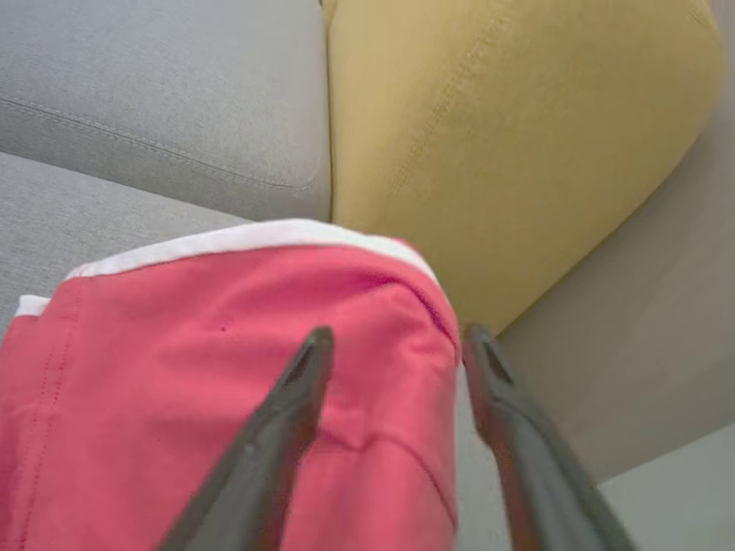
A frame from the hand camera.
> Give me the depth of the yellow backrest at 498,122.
About 13.6 inches
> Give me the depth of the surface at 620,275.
About 17.6 inches
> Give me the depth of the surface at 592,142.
About 14.1 inches
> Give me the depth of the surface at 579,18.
About 12.0 inches
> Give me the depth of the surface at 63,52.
About 15.9 inches
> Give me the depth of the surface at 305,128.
About 21.9 inches
